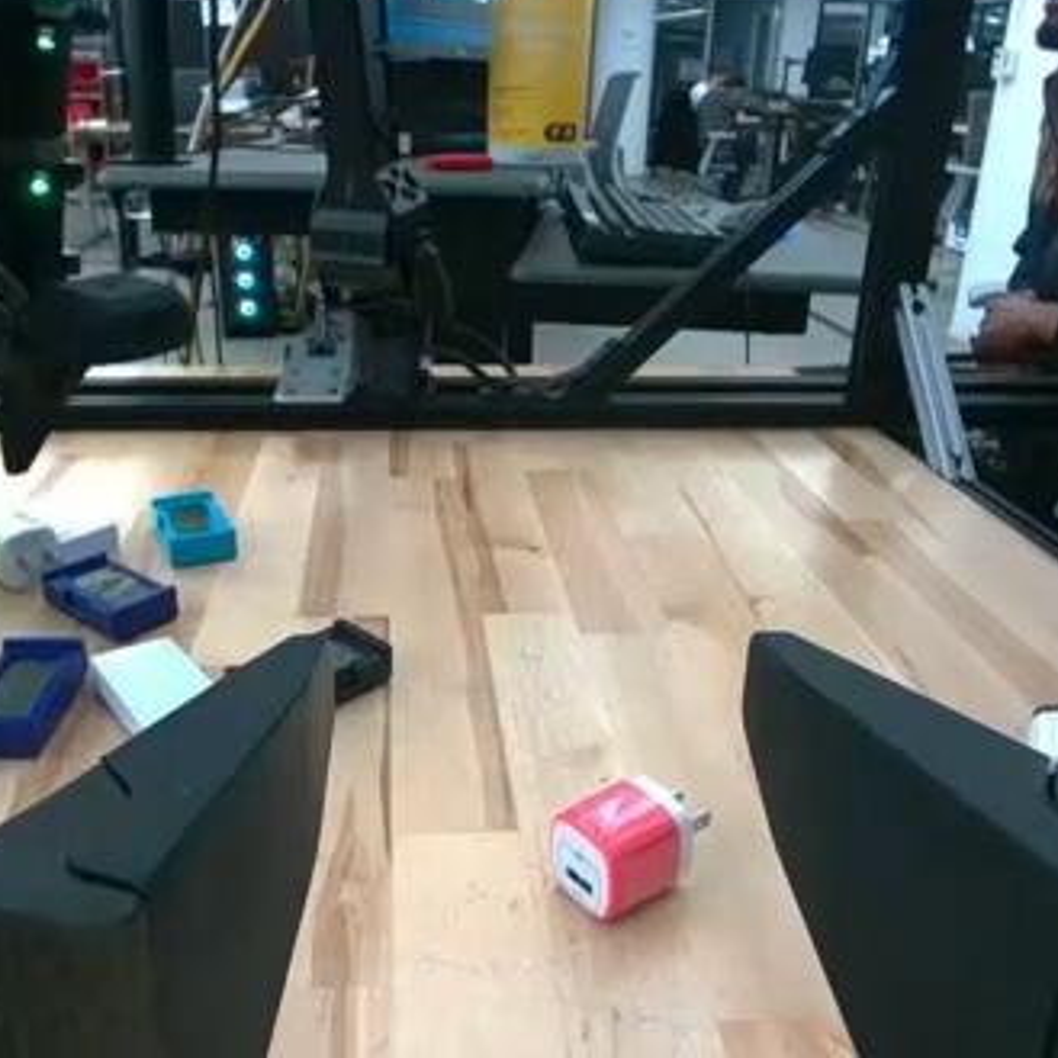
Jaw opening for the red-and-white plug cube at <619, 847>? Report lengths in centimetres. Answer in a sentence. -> Side to side, the width of the red-and-white plug cube at <619, 847> is about 4.8 centimetres.
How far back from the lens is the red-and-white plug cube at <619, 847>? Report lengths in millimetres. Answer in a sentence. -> Measured from the camera, the red-and-white plug cube at <619, 847> is 306 millimetres away.
